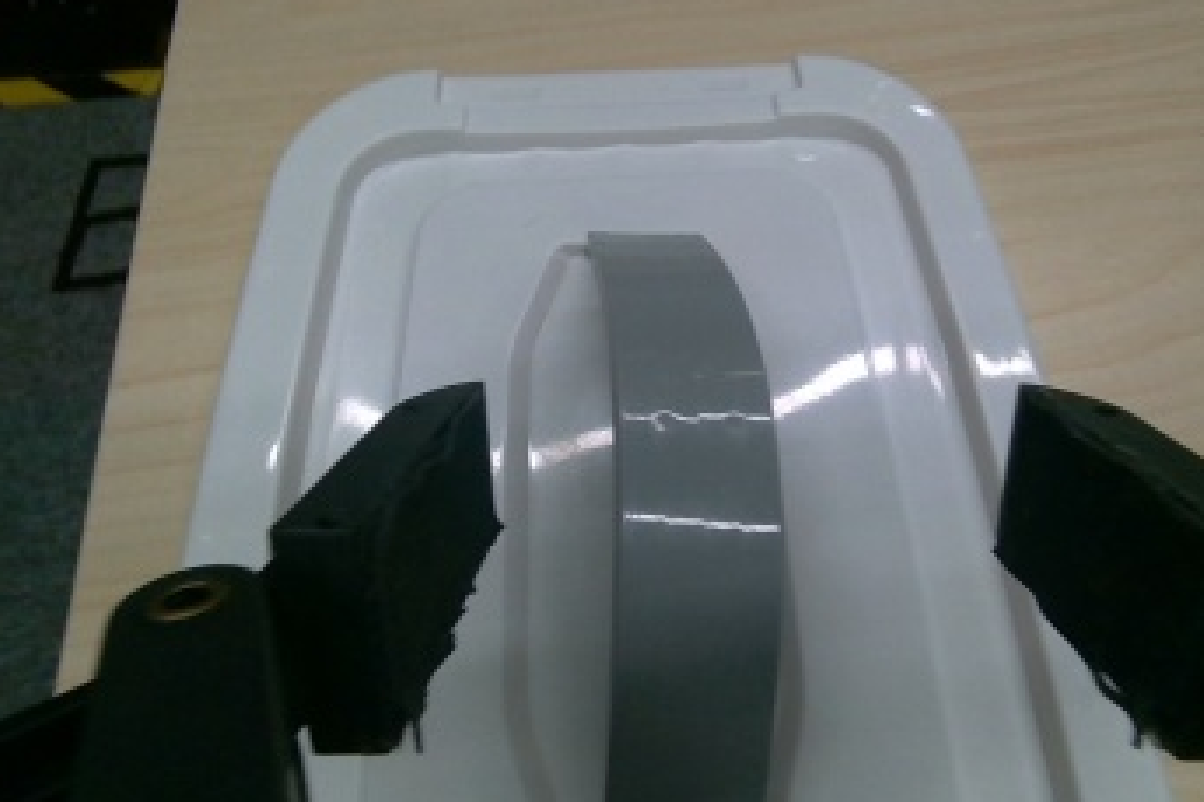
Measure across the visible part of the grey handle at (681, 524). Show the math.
True size ≈ 2.4 cm
Edge pixels: (619, 527), (783, 521)
Apparent size = √((783 − 619)² + (527 − 521)²) = 164 px
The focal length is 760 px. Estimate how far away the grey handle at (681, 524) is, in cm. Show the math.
Depth = focal length × true size / apparent size = 760 × 2.4 / 164 = 11.1 cm
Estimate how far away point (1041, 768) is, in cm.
13.2
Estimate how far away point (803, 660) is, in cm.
14.1
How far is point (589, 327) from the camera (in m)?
0.17
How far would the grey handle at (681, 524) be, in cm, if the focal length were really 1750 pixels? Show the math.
Depth = focal length × true size / apparent size = 1750 × 2.4 / 164 = 25.6 cm
